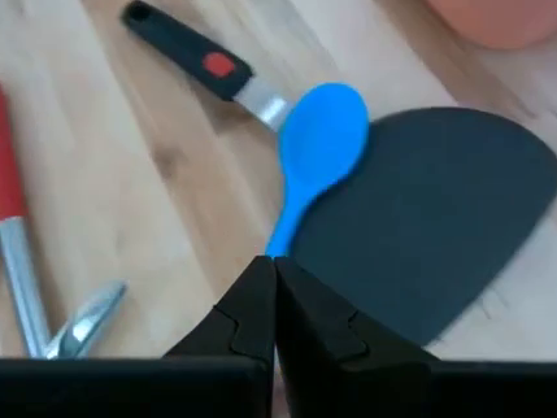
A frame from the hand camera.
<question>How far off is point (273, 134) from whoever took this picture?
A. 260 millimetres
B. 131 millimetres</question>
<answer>A</answer>
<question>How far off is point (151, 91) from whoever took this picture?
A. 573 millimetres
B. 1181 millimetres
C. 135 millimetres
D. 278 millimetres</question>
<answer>D</answer>
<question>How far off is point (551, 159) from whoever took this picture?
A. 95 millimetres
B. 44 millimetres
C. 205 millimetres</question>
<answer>C</answer>
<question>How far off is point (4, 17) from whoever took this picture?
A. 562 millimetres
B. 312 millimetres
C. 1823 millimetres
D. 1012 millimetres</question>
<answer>B</answer>
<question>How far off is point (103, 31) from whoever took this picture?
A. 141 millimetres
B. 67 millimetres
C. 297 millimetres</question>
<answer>C</answer>
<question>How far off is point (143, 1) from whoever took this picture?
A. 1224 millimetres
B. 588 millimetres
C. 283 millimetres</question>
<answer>C</answer>
